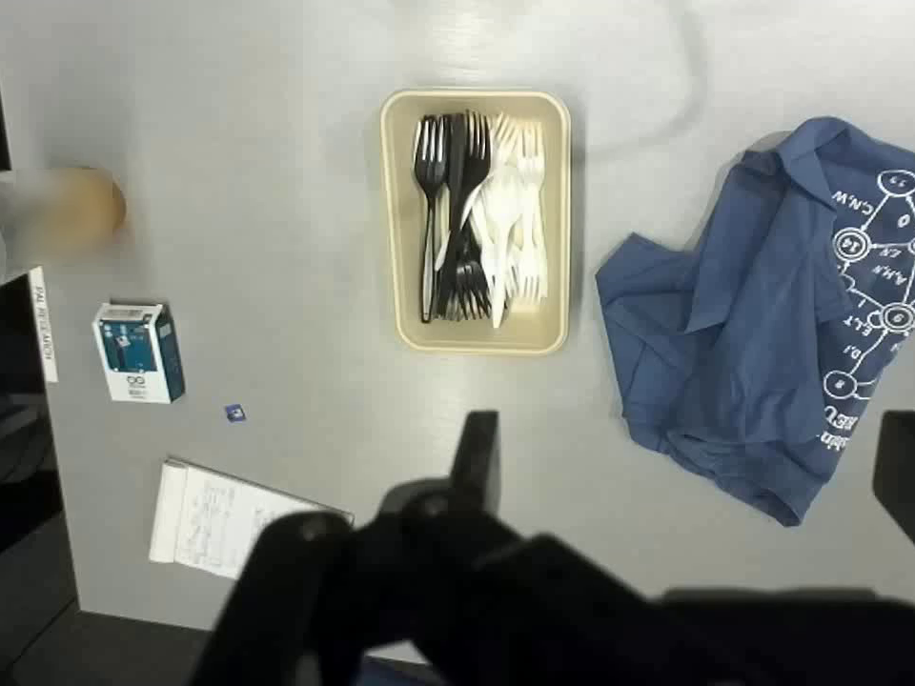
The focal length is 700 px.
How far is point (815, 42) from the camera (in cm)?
55.1
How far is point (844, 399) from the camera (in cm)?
63.0
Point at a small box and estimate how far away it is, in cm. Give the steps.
Location: (133, 352)
Endpoints: (129, 301), (149, 403)
Size in pixels = √((149 − 129)² + (403 − 301)²) = 104 px
Actual size ≈ 10.4 cm
Distance = focal length × actual size ÷ size in pixels = 700 × 10.4 ÷ 104 = 70.0 cm
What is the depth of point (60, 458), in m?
0.76
